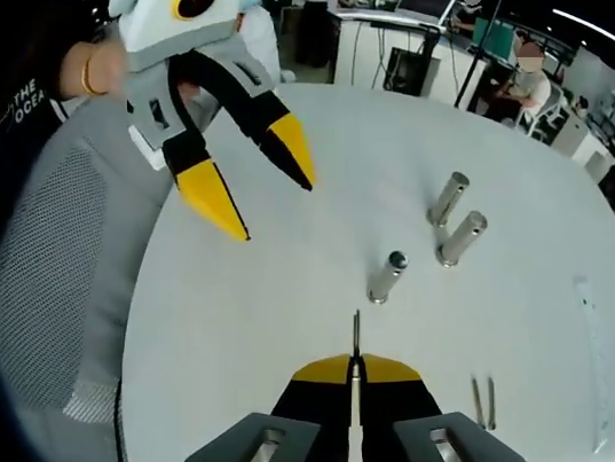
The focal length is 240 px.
> More than 20in between the camera and the spot at pixel (x=203, y=290)? Return a boolean.
false
> Verify: the spot at pixel (x=231, y=165) has smaller depth from the camera than the spot at pixel (x=168, y=294). Return a boolean.
false
> Tell me the distance from the viewpoint to the spot at pixel (x=324, y=297). Give it in inches. Answer in a sentence.
I'd estimate 8in.
> Which is closer to the camera if you compare the spot at pixel (x=330, y=48) and the spot at pixel (x=233, y=393)? Answer in a sentence.
The spot at pixel (x=233, y=393) sits closer.
> Is distance camera to the spot at pixel (x=163, y=323) smaller than 20in? Return a boolean.
true
